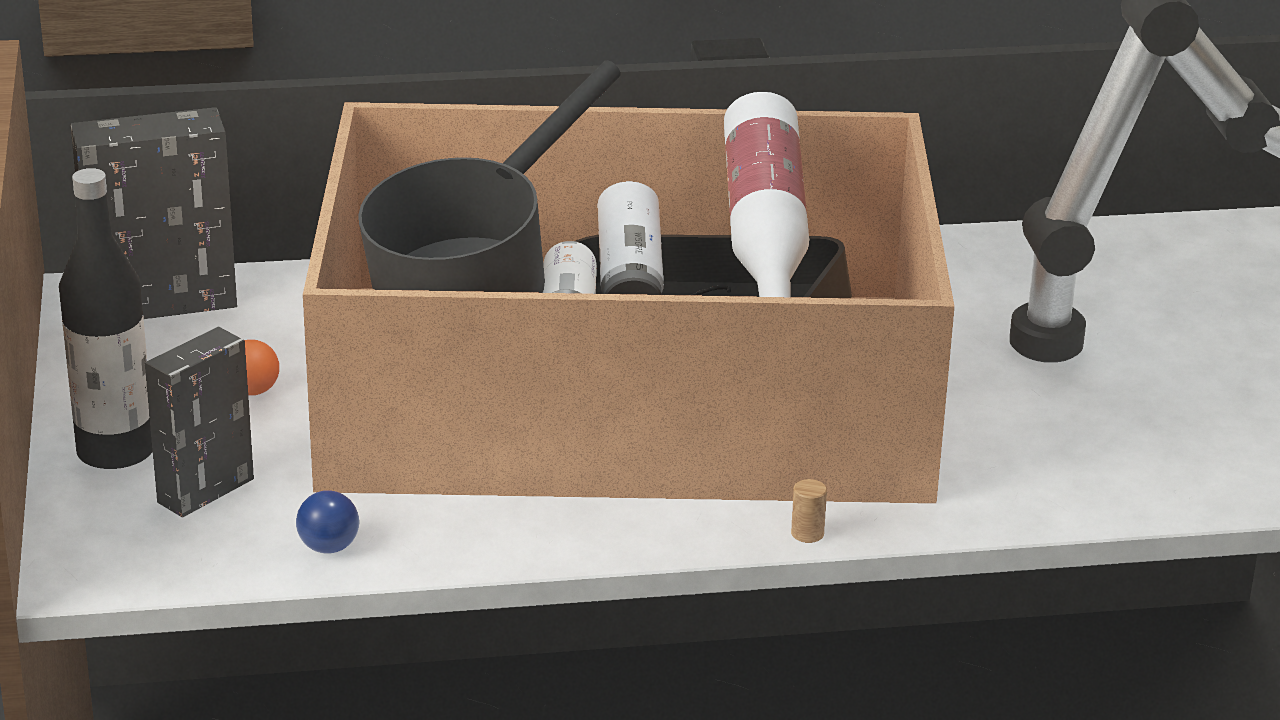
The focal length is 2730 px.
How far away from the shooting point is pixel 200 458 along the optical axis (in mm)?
2567

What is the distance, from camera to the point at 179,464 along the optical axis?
254.8 centimetres

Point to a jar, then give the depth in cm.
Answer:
(630,240), 270.0 cm

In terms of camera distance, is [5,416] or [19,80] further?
[19,80]

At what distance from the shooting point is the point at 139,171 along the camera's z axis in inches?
110.25

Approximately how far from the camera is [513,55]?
505.8cm

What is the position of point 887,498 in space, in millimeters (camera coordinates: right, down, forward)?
(238, 133, 2621)

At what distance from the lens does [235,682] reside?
11.345ft

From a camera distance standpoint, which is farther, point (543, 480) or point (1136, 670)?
point (1136, 670)

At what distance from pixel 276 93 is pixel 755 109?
0.603 m

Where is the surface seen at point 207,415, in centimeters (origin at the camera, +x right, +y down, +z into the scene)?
(-40.5, 5.2, 255.3)

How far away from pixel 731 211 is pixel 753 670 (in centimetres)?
97.3

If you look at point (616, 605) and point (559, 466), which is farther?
point (616, 605)

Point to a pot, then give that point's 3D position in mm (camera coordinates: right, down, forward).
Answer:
(468,214), at (-168, -143, 2675)

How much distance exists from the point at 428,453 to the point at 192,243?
1.416 ft

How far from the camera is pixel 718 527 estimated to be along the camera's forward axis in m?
2.583

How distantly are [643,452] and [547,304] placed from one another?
0.185 m

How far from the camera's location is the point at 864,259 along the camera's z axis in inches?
115.33

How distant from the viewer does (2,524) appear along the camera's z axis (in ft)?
7.799
